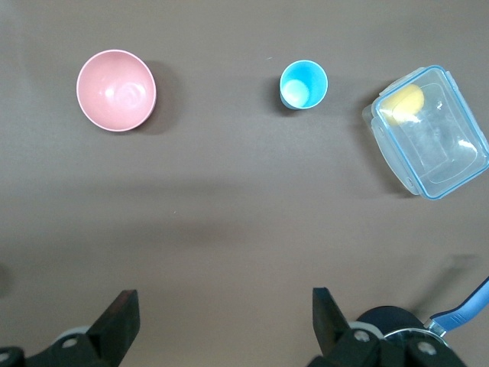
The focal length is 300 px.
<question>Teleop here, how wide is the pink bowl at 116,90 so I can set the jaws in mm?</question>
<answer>Around 134 mm.</answer>
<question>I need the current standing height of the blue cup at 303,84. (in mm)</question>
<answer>Around 67 mm.</answer>
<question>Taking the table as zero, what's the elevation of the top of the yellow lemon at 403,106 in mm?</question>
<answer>Around 68 mm.</answer>
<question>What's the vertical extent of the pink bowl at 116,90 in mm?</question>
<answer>Around 42 mm.</answer>
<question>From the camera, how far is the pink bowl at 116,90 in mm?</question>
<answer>Around 543 mm.</answer>
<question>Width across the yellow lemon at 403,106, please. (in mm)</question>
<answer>Around 54 mm.</answer>
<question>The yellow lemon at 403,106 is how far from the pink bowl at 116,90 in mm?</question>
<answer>Around 506 mm.</answer>
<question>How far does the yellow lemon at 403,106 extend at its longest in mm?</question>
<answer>Around 76 mm.</answer>
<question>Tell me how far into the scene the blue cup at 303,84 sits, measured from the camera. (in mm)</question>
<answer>Around 544 mm.</answer>
